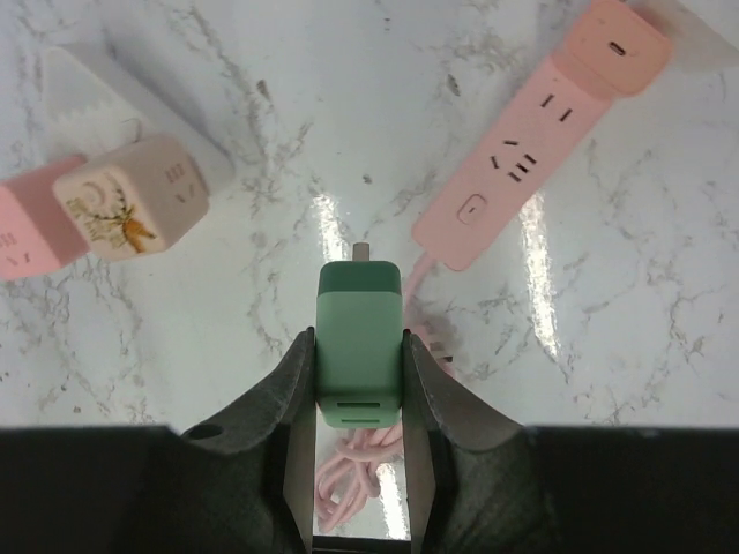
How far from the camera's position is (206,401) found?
0.403 metres

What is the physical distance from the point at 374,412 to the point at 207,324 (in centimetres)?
27.8

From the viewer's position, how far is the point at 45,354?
17.19 inches

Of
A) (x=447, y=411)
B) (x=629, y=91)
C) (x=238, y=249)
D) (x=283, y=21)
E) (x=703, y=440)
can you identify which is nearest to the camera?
(x=703, y=440)

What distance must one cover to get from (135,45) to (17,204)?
14.3 cm

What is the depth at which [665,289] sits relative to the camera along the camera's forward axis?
0.283m

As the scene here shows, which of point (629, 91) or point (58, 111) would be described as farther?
point (58, 111)

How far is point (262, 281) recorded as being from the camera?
0.353 m

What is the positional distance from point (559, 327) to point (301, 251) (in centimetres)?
19.0

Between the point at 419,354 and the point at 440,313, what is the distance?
0.688 feet

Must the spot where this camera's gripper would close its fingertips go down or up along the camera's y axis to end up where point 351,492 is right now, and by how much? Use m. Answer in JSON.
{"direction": "down", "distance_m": 0.143}

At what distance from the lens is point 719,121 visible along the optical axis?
0.824 ft

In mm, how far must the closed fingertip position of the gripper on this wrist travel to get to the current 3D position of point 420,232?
148

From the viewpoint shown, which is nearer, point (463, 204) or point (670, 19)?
point (670, 19)

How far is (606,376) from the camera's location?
0.309 metres

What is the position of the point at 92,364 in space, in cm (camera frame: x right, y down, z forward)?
(-26.0, 8.2, 42.5)

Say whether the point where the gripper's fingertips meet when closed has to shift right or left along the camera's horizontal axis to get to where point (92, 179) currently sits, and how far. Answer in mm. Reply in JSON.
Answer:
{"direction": "left", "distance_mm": 148}

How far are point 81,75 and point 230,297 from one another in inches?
7.11

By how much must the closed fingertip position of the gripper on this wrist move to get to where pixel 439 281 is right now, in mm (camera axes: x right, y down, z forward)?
(52, -19, 169)

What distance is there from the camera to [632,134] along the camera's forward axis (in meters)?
0.263

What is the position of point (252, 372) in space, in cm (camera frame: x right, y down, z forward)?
(-9.7, 7.9, 38.1)

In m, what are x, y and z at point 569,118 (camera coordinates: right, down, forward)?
(0.110, -0.087, 0.244)

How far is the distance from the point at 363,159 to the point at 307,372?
223 millimetres

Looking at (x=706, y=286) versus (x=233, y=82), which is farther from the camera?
(x=233, y=82)

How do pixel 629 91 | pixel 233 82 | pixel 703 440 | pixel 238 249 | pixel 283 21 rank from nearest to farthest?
pixel 703 440 < pixel 629 91 < pixel 283 21 < pixel 233 82 < pixel 238 249

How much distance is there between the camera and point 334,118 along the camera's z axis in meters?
0.303

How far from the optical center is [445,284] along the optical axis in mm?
318
